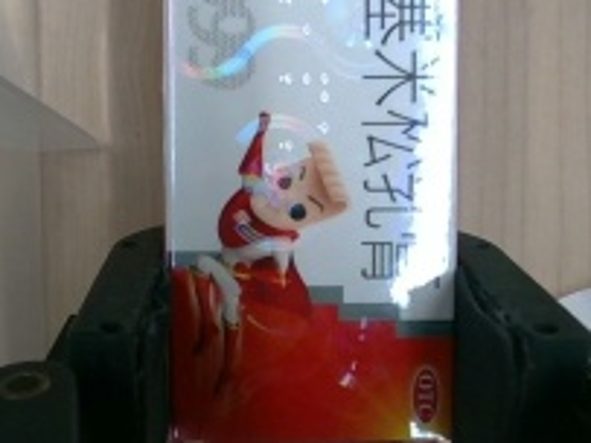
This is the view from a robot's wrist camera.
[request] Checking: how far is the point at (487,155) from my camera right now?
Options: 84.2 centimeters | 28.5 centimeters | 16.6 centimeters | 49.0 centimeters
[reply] 16.6 centimeters
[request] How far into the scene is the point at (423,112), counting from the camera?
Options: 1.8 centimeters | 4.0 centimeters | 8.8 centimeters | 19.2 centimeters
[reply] 8.8 centimeters
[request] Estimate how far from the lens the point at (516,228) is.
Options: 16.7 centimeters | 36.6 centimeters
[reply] 16.7 centimeters
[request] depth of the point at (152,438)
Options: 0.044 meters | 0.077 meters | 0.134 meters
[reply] 0.077 meters
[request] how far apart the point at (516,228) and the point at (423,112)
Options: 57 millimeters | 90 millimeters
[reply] 90 millimeters
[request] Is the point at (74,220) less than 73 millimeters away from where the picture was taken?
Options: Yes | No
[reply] No
